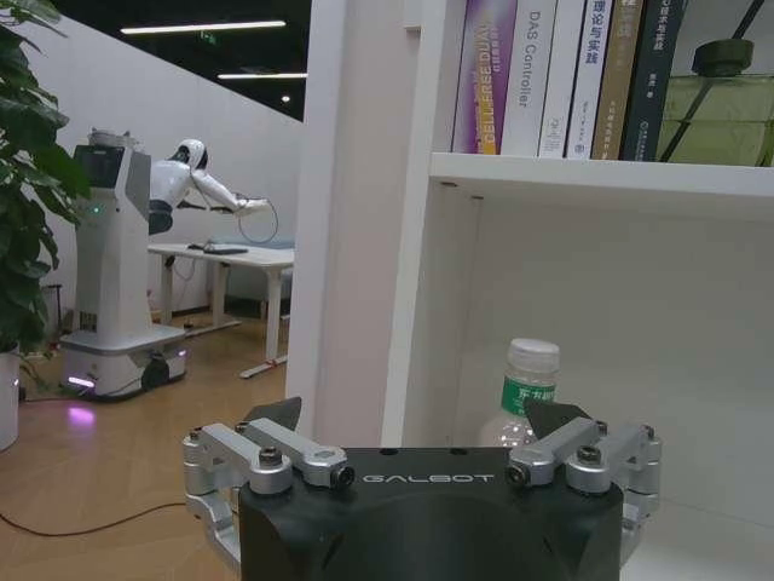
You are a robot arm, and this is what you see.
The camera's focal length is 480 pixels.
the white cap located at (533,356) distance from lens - 0.372 m
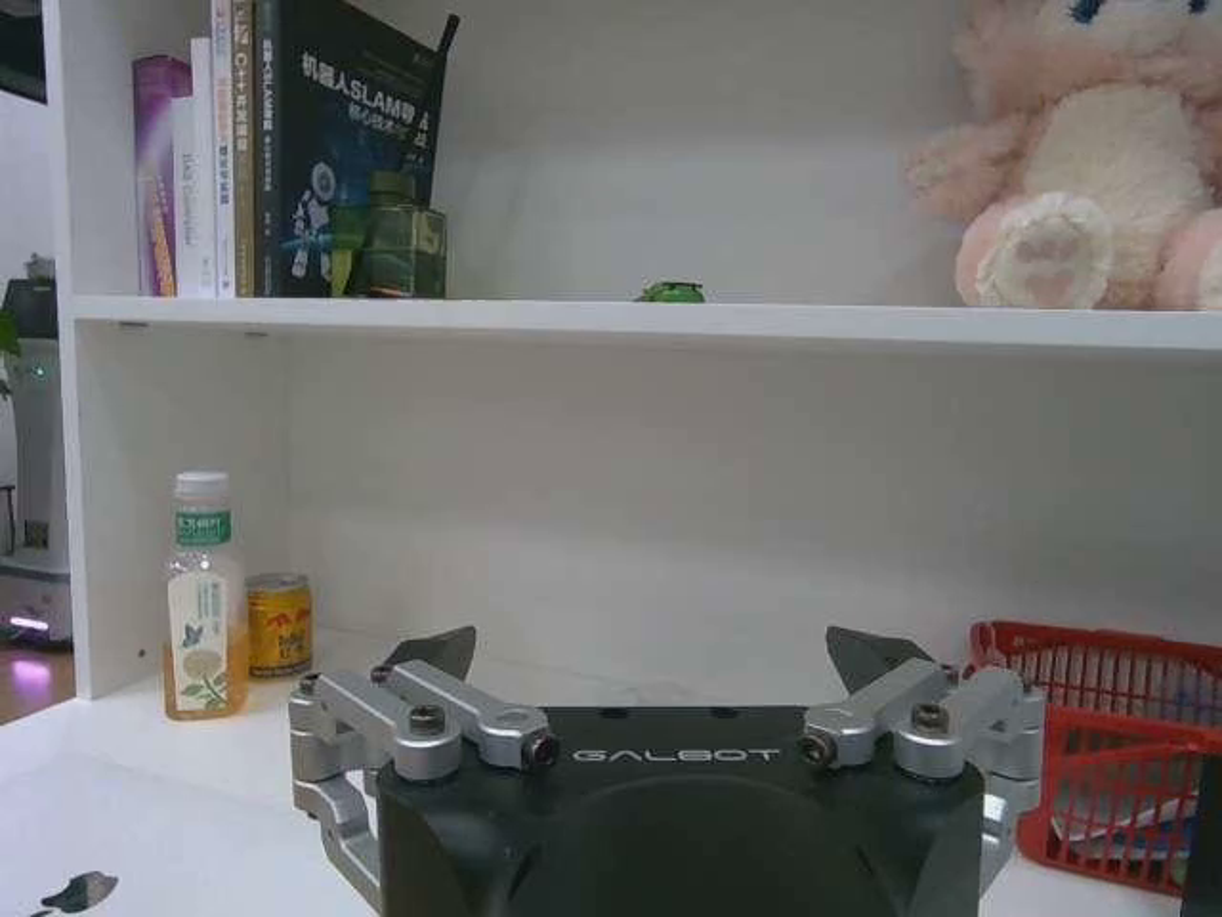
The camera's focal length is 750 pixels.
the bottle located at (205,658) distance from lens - 0.610 m
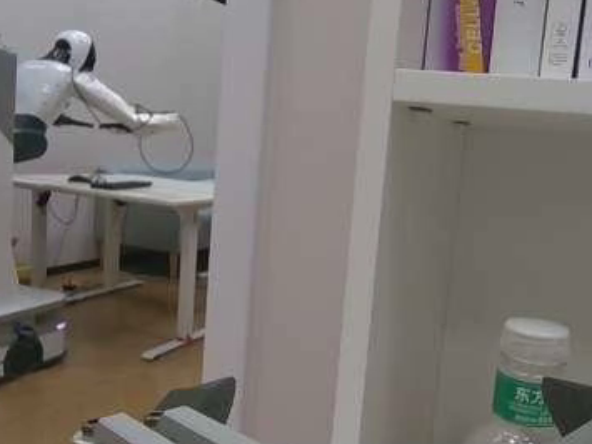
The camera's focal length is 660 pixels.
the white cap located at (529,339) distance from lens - 0.381 m
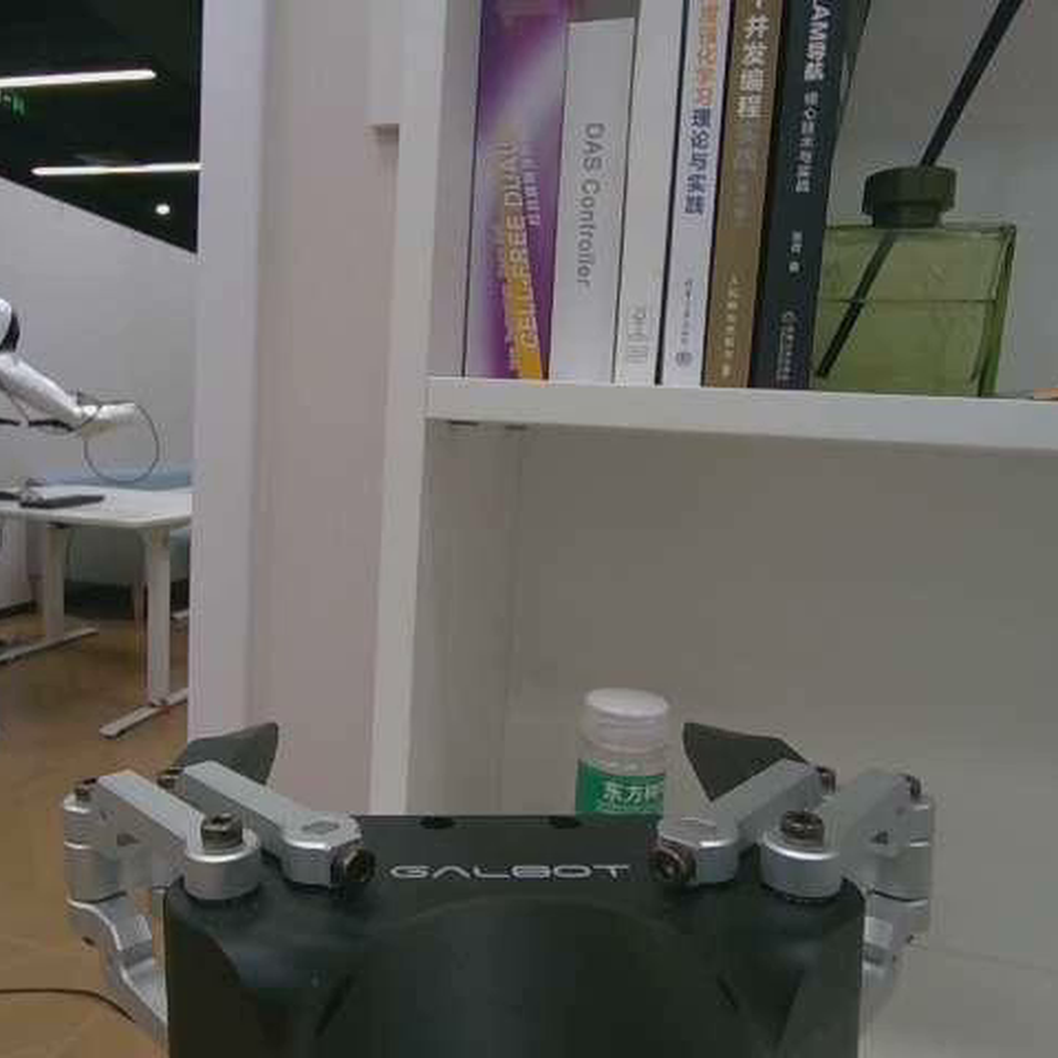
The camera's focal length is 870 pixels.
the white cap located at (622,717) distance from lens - 0.388 m
